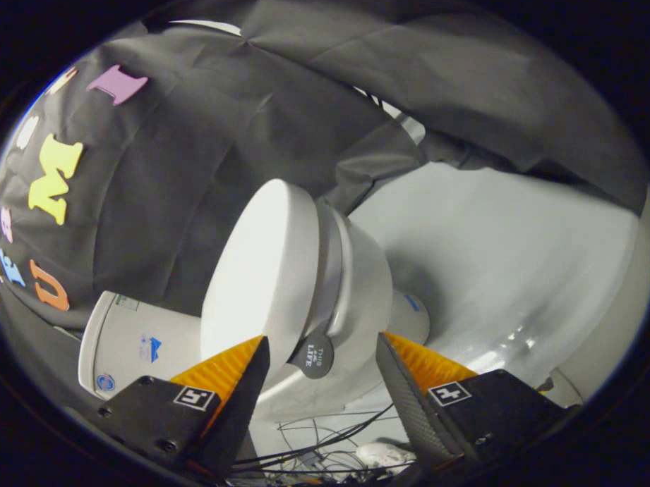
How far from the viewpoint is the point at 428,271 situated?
1.662 feet

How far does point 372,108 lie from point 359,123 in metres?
0.09

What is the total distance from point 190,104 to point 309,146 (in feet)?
1.75

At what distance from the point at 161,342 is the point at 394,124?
1038mm

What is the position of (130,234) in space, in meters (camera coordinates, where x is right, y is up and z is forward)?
(-0.817, 0.051, 0.691)

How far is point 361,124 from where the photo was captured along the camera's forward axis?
71.5 centimetres

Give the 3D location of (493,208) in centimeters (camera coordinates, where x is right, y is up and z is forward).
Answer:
(40.0, 9.7, 42.4)

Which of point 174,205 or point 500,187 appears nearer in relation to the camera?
point 500,187

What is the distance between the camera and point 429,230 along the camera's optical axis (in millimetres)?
570

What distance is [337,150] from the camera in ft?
2.71

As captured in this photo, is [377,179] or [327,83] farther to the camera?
[377,179]

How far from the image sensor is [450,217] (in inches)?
20.69

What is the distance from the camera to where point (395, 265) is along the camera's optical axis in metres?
0.61

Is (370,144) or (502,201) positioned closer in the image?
(502,201)

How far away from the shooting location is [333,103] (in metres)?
0.66

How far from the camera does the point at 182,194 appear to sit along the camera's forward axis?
0.77 meters

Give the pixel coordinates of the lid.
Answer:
[262, 272]

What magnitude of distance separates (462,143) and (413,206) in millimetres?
291
